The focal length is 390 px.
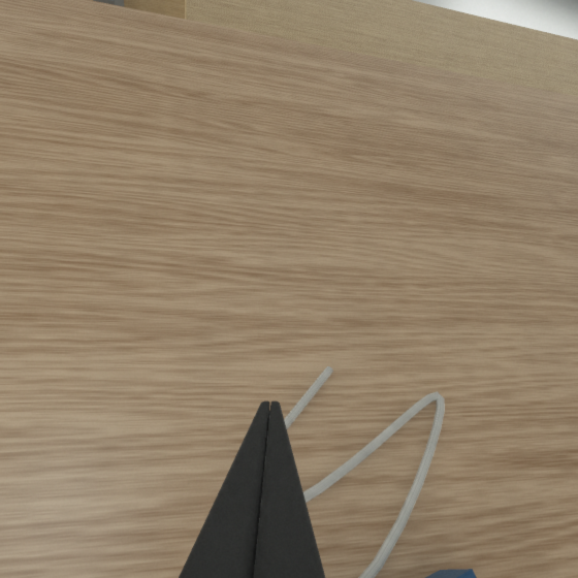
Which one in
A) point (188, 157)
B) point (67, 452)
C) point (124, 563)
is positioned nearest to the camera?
point (124, 563)

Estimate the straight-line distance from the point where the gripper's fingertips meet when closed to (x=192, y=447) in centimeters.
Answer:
14.5

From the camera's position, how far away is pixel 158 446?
256mm

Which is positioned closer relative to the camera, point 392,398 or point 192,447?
point 192,447

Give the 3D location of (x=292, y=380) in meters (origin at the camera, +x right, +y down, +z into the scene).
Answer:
(0.003, 0.071, 0.304)

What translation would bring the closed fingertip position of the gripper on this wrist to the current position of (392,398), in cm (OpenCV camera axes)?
(9.0, 4.6, 17.0)

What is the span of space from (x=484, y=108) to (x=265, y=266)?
1.851ft

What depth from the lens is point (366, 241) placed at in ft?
1.365

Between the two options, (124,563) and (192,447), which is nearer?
(124,563)

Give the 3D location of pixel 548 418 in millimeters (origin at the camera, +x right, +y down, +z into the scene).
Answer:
(223, 111, 333)

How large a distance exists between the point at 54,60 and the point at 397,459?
596mm

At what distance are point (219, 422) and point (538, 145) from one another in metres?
0.676

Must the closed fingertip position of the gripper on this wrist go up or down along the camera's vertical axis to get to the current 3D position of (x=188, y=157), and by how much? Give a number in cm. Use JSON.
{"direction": "up", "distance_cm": 19.0}

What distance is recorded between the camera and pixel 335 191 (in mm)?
455

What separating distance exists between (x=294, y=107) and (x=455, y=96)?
32.9cm

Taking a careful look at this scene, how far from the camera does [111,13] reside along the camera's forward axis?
595mm

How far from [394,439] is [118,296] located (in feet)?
0.800

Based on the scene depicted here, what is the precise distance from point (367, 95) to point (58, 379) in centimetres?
58.2

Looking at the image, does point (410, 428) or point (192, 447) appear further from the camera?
point (410, 428)

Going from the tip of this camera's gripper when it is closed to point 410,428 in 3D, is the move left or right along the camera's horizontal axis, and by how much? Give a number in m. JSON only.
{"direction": "right", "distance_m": 0.101}

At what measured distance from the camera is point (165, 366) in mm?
289

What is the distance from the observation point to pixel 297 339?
1.072ft

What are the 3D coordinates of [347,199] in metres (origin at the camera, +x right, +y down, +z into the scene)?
(0.068, -0.104, 0.450)

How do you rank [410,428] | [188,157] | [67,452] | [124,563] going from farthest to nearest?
[188,157], [410,428], [67,452], [124,563]

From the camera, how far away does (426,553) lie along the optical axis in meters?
0.253

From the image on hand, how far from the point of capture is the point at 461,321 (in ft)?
1.238

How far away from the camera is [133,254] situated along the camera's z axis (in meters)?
0.342
